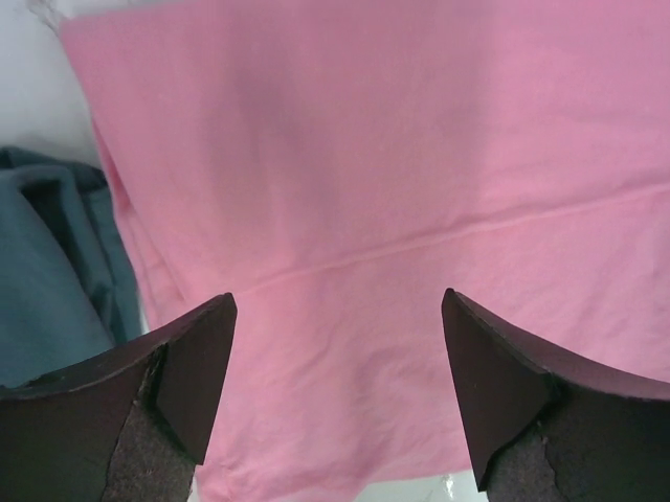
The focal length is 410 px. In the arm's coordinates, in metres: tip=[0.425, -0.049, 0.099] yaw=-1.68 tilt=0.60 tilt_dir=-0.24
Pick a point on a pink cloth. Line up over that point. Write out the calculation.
Pink cloth: pixel (329, 161)
Where the gripper would land: (324, 241)
Gap right in the image: about 0.003 m
Gap up in the image: about 0.045 m
Image right, in the arm's axes = (cos(yaw), sin(yaw)) = (cos(-1.68), sin(-1.68)) = (-0.109, -0.994)
Image up, in the arm's axes = (-sin(yaw), cos(yaw)) = (0.994, -0.109)
Move = gap right * image right + gap up * image up = 0.003 * (-0.109, -0.994) + 0.045 * (0.994, -0.109) = (0.044, -0.008) m
Target = tip + move = (0.425, -0.049) + (0.044, -0.008) = (0.469, -0.057) m
Length of the move = sqrt(0.044^2 + (-0.008)^2) = 0.045 m
Lined up to begin with (within 0.02 m)? 0.045 >= 0.02, so no
